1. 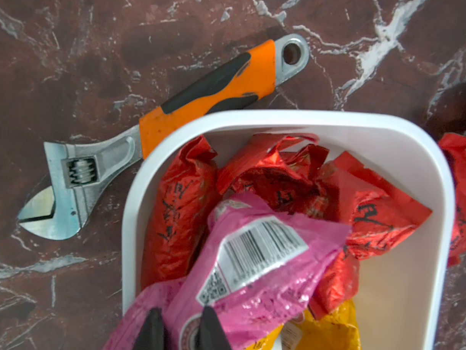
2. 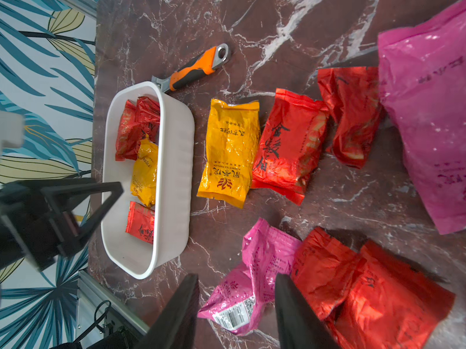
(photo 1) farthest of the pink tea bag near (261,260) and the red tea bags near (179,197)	the red tea bags
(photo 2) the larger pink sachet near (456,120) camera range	0.11 metres
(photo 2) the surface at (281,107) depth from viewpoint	0.19 metres
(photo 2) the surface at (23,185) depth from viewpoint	0.22 metres
